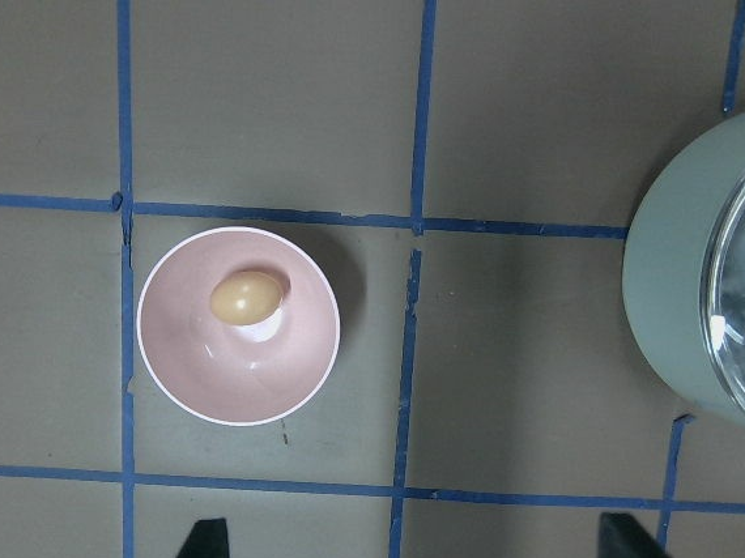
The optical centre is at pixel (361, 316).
### what's the x/y/z offset of the egg from the fingertips in mm? camera axes: x right, y up, z backward
-104, 71, -309

